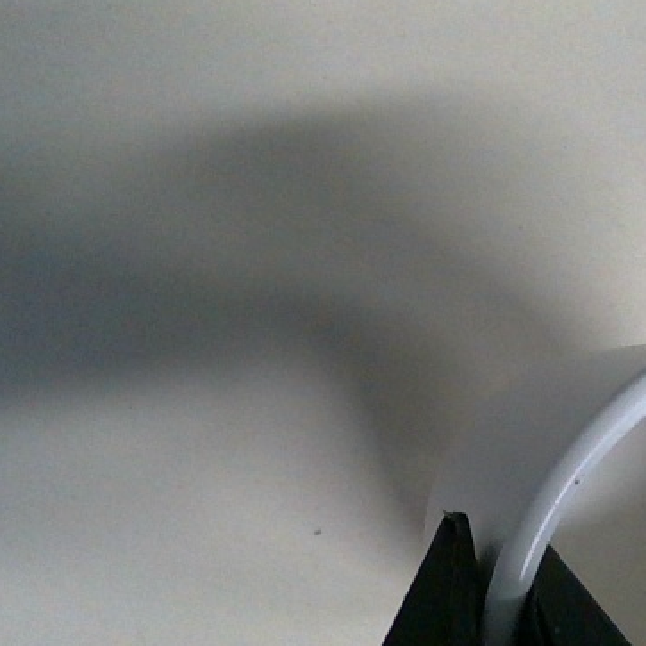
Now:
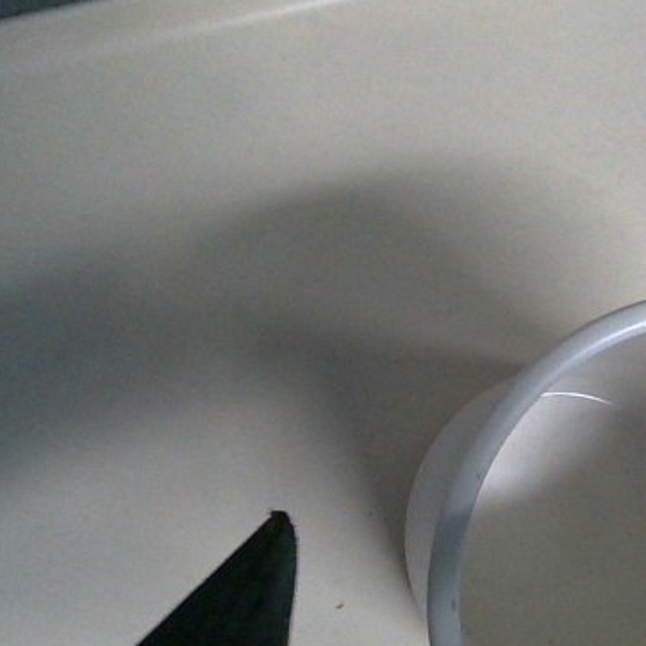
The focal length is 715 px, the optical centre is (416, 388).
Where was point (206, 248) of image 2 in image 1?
[233, 185]
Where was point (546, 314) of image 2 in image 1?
[542, 290]
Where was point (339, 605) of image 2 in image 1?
[317, 532]
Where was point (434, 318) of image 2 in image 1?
[437, 279]
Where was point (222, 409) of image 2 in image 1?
[229, 335]
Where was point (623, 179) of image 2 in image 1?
[628, 176]
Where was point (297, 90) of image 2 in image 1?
[336, 51]
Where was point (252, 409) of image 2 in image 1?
[258, 339]
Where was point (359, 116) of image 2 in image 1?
[391, 84]
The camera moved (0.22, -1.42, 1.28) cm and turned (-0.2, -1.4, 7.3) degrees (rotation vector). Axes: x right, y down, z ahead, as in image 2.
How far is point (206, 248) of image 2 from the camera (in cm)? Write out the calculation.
In image 1: (233, 185)
Lens distortion: small
With the camera's turn undone = (233, 185) rotated by (0.2, 1.4, -7.3) degrees = (227, 207)
Parallax in y = 207 - 248 = -41 px
Pixels from centre = 207 - 388 = -181 px
Depth = (focal length * move down - pixels from centre * move ahead) / parallax = (715 * (-1.42) - (-181) * 1.28) / (-41) = (-1015.3 - (-231.68)) / (-41) = -783.62 / (-41) = 19.1 cm
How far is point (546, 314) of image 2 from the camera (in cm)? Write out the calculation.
In image 1: (542, 290)
Lens distortion: small
With the camera's turn undone = (542, 290) rotated by (0.2, 1.4, -7.3) degrees = (546, 271)
Parallax in y = 271 - 314 = -43 px
Pixels from centre = 271 - 388 = -117 px
Depth = (focal length * move down - pixels from centre * move ahead) / parallax = (715 * (-1.42) - (-117) * 1.28) / (-43) = (-1015.3 - (-149.76)) / (-43) = -865.54 / (-43) = 20.1 cm
